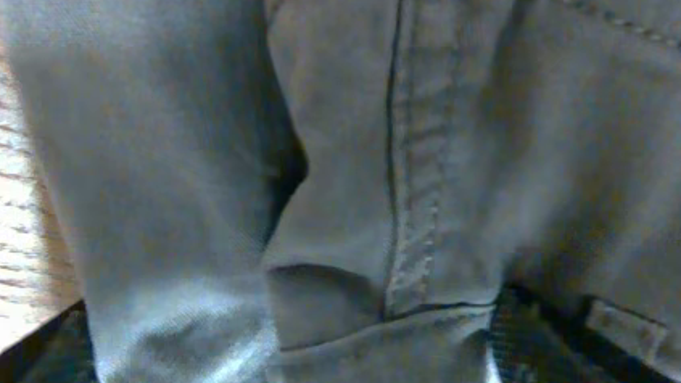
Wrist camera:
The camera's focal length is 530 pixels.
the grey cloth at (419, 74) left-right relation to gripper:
right
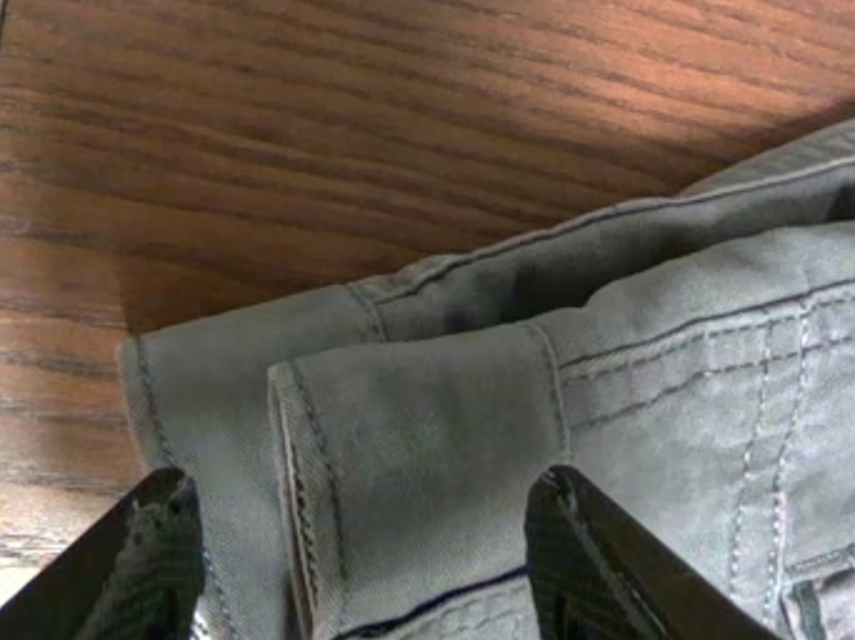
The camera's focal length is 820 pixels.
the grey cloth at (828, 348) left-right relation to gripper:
right
